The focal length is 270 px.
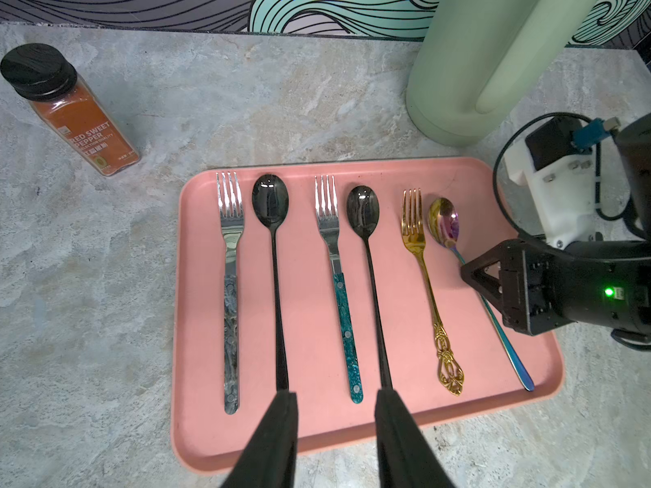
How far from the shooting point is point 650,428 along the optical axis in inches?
10.61

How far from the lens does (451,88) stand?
0.988ft

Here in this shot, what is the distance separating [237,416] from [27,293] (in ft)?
0.729

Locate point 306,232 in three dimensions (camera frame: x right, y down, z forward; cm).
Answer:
(-2.0, -1.2, 30.7)

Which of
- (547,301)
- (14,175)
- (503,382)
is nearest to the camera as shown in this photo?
(547,301)

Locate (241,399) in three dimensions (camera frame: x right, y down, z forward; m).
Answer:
(-0.074, 0.130, 0.247)

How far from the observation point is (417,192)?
33.7cm

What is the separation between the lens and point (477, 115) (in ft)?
1.017

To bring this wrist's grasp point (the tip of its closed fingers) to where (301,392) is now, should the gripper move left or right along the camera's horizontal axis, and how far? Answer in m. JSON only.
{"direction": "left", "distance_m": 0.026}

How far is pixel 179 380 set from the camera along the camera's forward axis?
0.805 feet

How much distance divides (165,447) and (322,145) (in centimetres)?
32.8

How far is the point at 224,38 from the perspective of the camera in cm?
40.1

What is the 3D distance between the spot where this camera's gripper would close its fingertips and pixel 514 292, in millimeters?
194

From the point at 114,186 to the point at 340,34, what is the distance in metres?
0.391

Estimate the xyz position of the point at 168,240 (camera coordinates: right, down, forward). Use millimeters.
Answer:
(-161, -3, 291)

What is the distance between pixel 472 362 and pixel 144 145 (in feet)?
1.402

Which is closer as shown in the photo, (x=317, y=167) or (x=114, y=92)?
(x=317, y=167)

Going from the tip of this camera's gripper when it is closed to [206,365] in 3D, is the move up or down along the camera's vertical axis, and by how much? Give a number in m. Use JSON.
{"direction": "down", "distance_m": 0.053}

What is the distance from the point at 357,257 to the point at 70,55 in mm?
437

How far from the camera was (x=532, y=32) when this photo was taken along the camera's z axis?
0.204 meters

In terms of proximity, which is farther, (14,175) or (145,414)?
(14,175)

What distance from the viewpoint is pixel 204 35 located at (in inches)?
15.73

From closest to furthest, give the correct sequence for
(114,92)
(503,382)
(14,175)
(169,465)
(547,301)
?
(547,301) → (169,465) → (503,382) → (14,175) → (114,92)

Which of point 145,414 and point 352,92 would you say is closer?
point 145,414

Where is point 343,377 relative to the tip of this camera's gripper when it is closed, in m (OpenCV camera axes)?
(0.013, 0.068, 0.164)

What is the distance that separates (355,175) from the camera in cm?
33.8

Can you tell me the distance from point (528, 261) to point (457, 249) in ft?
0.361
